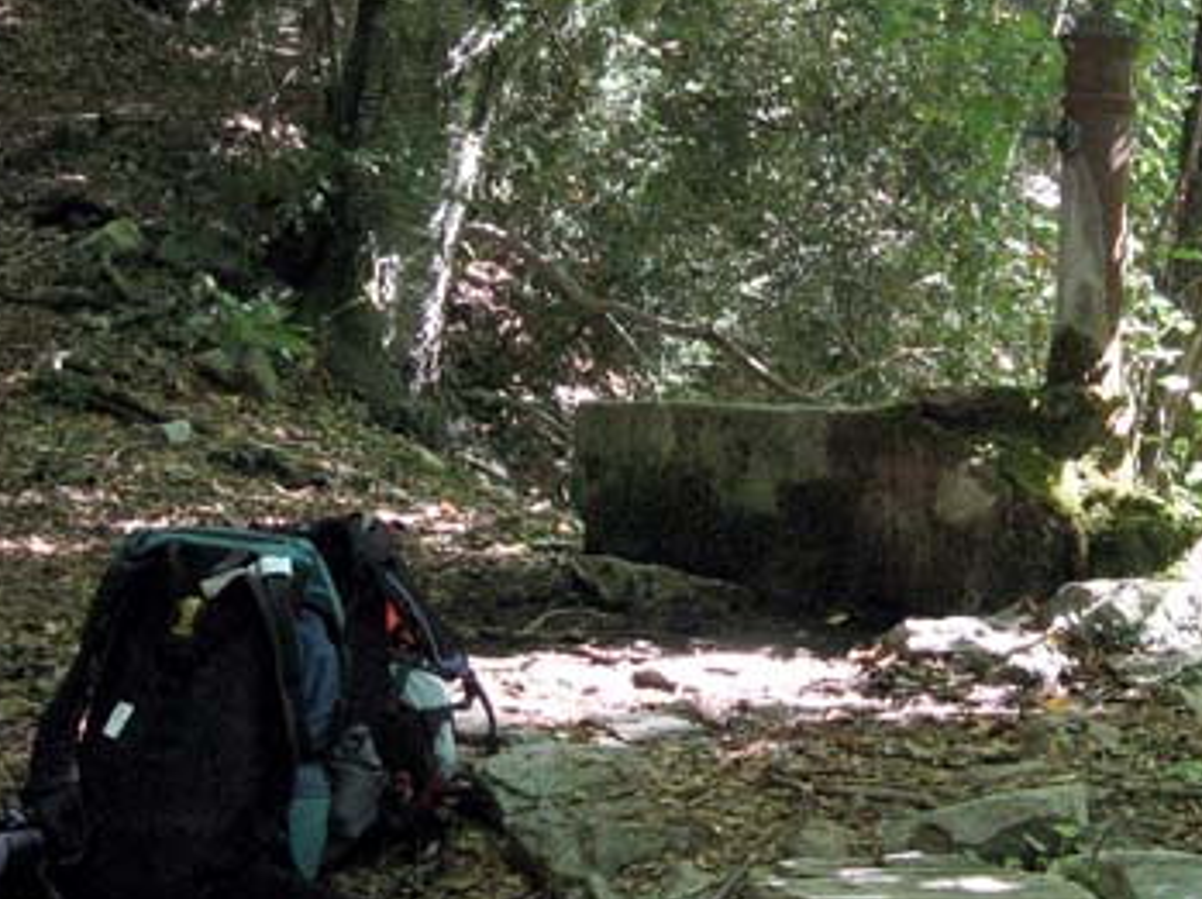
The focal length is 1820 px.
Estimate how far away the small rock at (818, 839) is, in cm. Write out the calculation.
Edge pixels: (789, 841), (856, 846)
True span ≈ 14.3 cm
Span in the image = √((856 - 789)² + (846 - 841)²) = 67 px
Depth = focal length × true span / span in the image = 1820 × 14.3 / 67 = 388.4 cm
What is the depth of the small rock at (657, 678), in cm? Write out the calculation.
Edge pixels: (630, 676), (678, 683)
True span ≈ 13.8 cm
Span in the image = √((678 - 630)² + (683 - 676)²) = 49 px
Depth = focal length × true span / span in the image = 1820 × 13.8 / 49 = 512.6 cm
